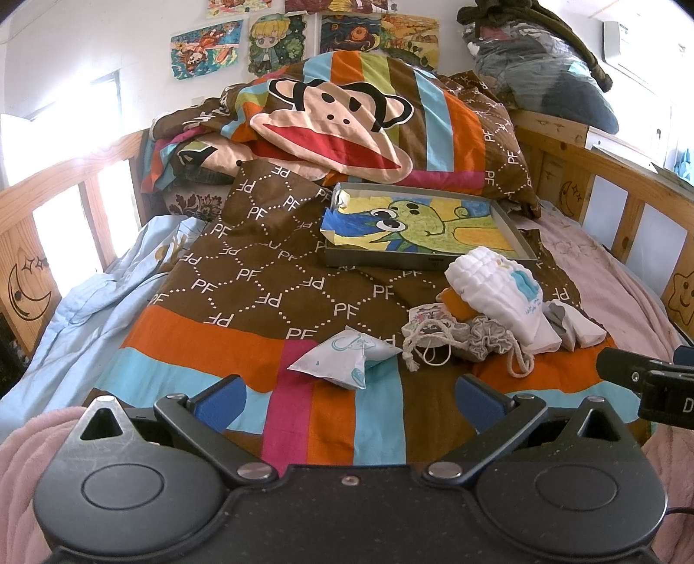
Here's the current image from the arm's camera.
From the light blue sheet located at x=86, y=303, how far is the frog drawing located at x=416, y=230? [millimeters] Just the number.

591

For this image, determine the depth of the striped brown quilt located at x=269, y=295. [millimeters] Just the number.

429

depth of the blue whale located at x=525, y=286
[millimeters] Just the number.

338

